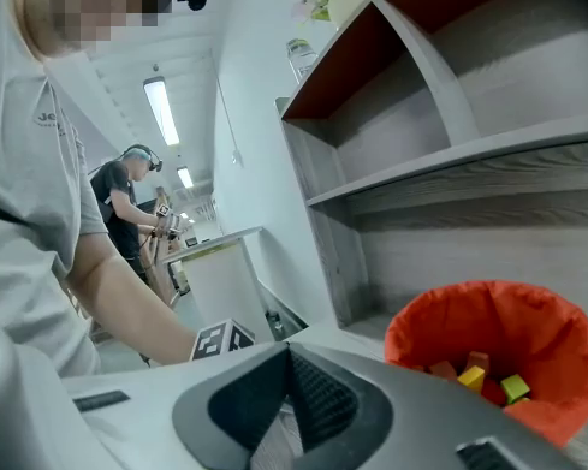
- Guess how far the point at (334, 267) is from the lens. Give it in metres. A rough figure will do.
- About 0.43 m.
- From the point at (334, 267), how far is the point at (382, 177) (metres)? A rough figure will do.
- About 0.26 m.
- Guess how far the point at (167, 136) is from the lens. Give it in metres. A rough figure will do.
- About 1.87 m.
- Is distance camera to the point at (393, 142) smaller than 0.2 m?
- No.
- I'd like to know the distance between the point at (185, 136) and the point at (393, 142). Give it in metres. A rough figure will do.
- About 3.24 m.
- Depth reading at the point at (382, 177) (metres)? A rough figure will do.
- About 0.22 m.
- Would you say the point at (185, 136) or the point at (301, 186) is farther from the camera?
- The point at (185, 136).
